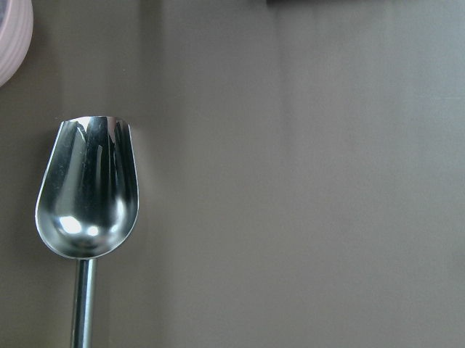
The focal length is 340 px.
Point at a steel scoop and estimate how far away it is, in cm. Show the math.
Location: (86, 193)
Endpoints: (36, 219), (124, 240)
Size in the image = sqrt((124 - 36)^2 + (240 - 219)^2) = 90 px
Actual size: about 8.6 cm
Distance from the camera = focal length * actual size / size in the image = 340 * 8.6 / 90 = 32.5 cm
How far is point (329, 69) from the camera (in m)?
0.382
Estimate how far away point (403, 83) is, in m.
0.386
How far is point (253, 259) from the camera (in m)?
0.373
